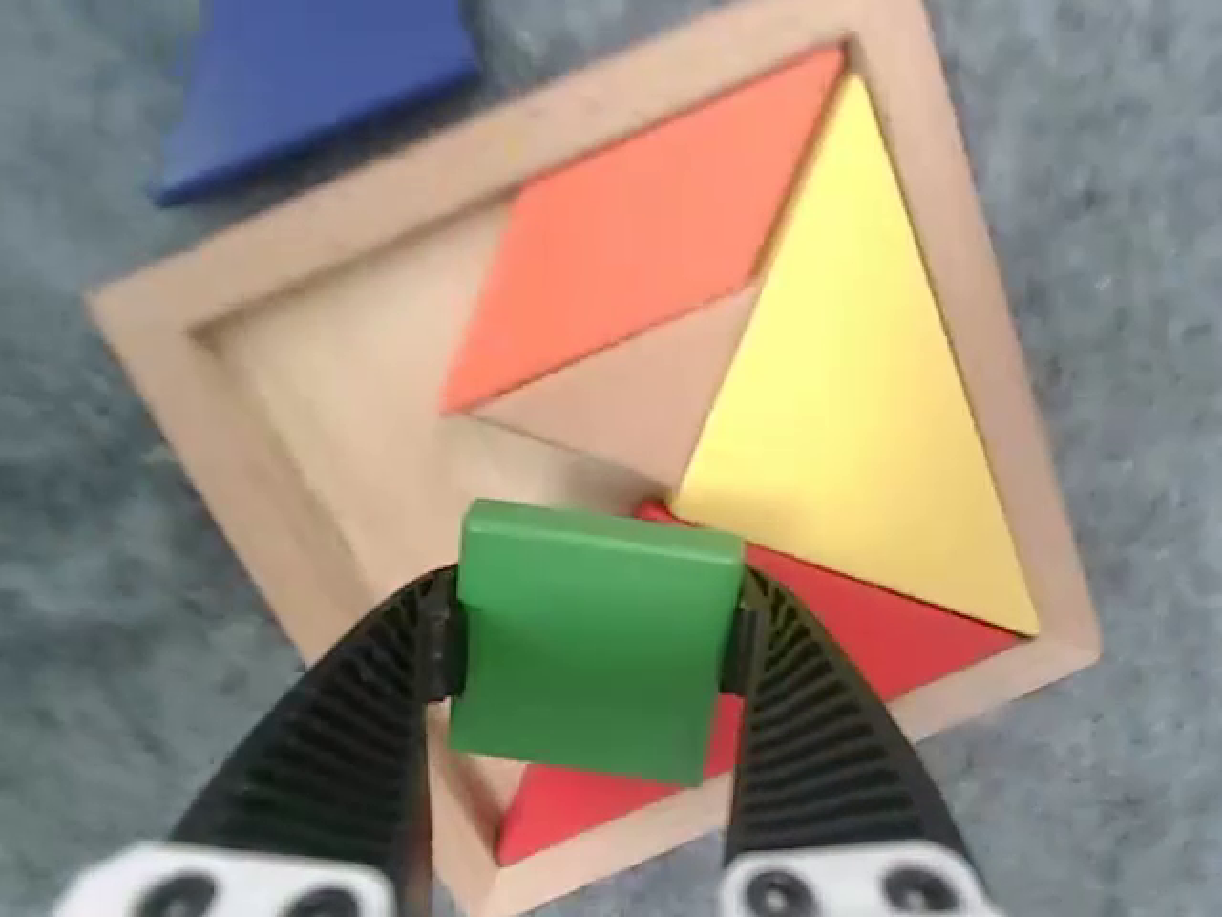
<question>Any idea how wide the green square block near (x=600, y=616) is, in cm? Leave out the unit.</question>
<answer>3.6</answer>
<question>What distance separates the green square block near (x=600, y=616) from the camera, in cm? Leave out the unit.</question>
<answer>11.9</answer>
